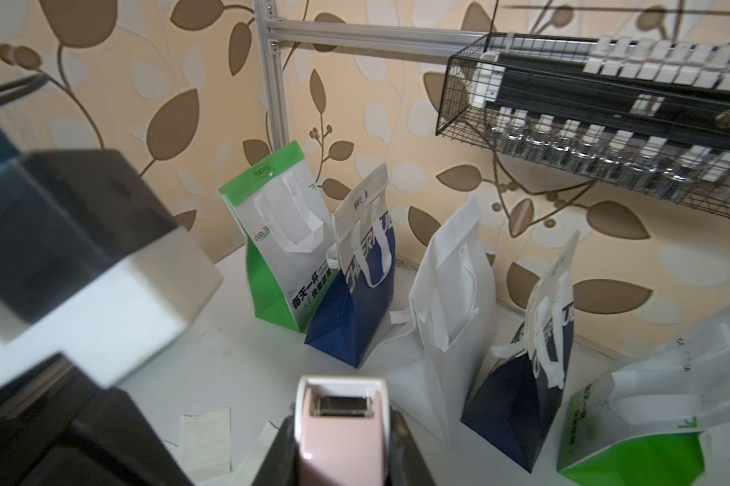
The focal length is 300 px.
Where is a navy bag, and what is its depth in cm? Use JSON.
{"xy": [359, 296], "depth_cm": 45.5}
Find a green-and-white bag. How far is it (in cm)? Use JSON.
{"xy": [285, 259], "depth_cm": 50.4}
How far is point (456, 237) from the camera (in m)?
0.415
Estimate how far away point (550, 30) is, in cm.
41.3
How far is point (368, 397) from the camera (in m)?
0.095
